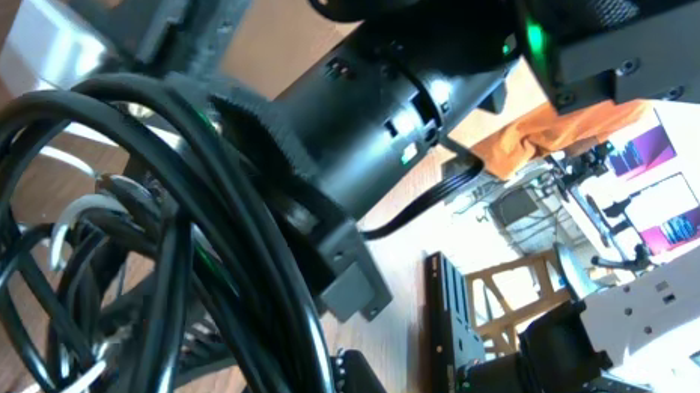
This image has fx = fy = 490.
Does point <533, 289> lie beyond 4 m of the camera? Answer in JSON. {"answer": false}
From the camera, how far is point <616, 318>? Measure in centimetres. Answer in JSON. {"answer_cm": 38.4}
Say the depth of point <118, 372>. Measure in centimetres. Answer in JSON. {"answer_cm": 14.9}
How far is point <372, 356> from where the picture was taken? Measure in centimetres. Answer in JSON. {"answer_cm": 43.0}
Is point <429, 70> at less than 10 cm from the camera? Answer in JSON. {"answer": false}
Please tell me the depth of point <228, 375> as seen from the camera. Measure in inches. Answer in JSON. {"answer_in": 11.5}
